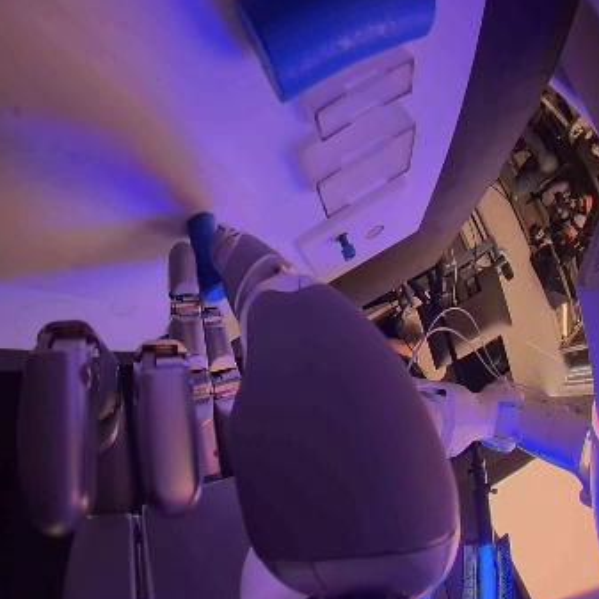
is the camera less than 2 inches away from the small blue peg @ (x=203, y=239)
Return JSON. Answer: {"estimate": false}
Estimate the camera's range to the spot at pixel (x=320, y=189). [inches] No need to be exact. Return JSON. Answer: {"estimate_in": 5}
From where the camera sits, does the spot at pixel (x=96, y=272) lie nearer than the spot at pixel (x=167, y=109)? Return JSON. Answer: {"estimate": false}
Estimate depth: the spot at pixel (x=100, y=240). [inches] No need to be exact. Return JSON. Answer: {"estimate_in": 4}
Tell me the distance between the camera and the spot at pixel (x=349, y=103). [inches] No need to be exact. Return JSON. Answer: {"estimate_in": 4}
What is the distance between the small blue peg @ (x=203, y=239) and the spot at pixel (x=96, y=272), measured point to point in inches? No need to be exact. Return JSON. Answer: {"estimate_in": 3}
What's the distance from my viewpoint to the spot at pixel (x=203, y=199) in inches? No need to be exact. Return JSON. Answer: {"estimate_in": 5}
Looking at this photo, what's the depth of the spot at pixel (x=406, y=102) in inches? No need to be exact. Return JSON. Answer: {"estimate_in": 5}
